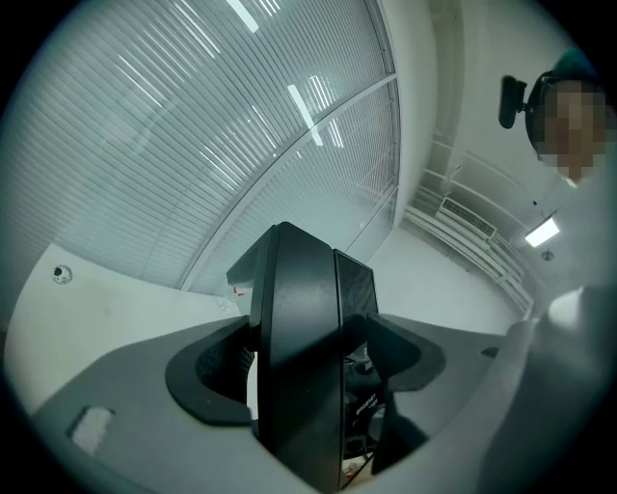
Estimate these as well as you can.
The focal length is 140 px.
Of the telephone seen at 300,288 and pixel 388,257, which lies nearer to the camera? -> telephone seen at 300,288
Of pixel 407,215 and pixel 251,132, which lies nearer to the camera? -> pixel 251,132
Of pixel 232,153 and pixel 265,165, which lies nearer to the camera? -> pixel 232,153
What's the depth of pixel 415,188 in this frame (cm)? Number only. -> 200.4
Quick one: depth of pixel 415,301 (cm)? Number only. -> 189.8
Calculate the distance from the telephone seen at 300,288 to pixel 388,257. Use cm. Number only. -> 257.4
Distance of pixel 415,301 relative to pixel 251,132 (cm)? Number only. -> 267.2
